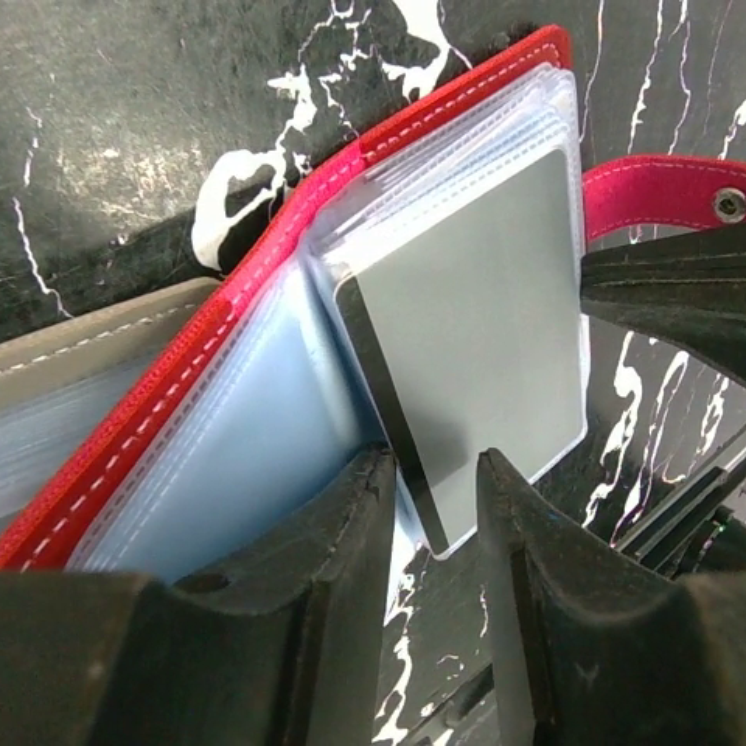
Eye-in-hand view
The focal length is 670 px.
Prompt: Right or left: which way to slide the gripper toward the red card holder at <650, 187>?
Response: Right.

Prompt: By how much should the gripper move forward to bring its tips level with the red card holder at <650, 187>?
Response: Around 6.6 centimetres.

